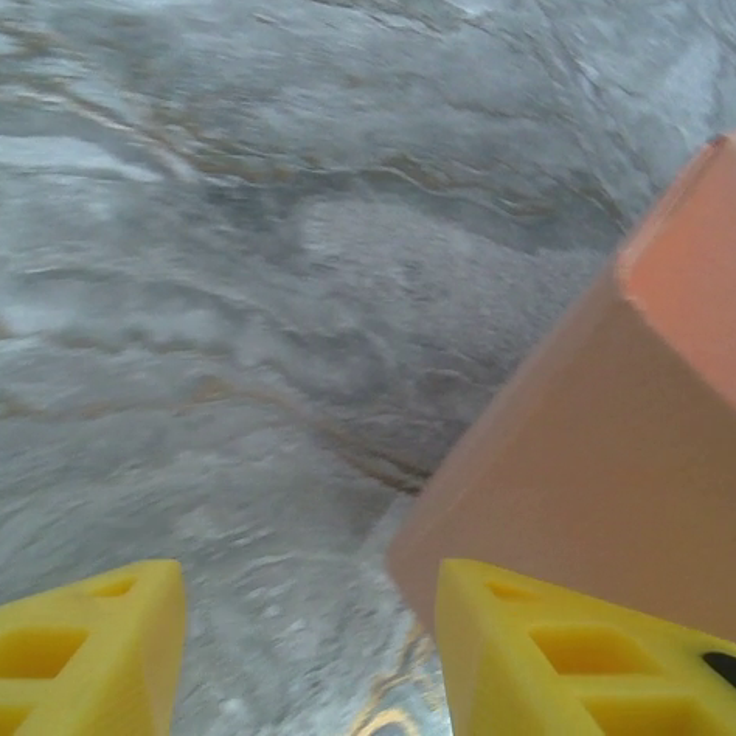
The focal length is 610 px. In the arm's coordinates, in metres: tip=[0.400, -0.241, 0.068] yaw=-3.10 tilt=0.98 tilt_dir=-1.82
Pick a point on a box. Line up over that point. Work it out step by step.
Box: at (620, 457)
Spot straight below the gripper: (220, 619)
Gap right in the image ~ 0.035 m
Gap up in the image ~ 0.017 m
Image right, in the arm's axes = (cos(yaw), sin(yaw)) = (cos(-3.10), sin(-3.10)) = (-0.999, -0.042)
Image up, in the arm's axes = (-sin(yaw), cos(yaw)) = (0.042, -0.999)
Move = gap right * image right + gap up * image up = 0.035 * (-0.999, -0.042) + 0.017 * (0.042, -0.999) = (-0.034, -0.018) m
Goal = tip + move = (0.400, -0.241) + (-0.034, -0.018) = (0.366, -0.259) m
Length of the move = sqrt((-0.034)**2 + (-0.018)**2) = 0.038 m
Lined up to begin with (within 0.02 m)? 0.038 >= 0.02, so no
